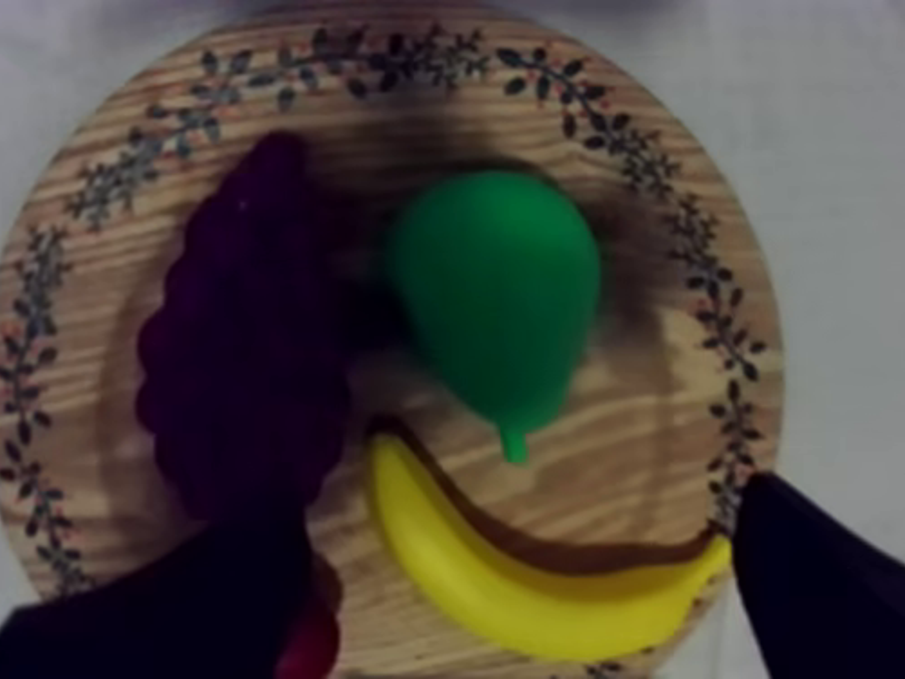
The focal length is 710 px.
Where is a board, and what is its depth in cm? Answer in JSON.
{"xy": [699, 235], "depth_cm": 24.7}
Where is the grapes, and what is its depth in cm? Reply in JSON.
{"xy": [239, 362], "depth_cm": 17.7}
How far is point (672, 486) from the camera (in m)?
0.271
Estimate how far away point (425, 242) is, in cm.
19.2
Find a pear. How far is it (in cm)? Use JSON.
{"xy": [497, 298], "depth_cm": 19.3}
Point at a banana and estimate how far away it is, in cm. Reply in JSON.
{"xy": [537, 576], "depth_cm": 24.0}
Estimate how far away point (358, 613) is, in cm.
25.2
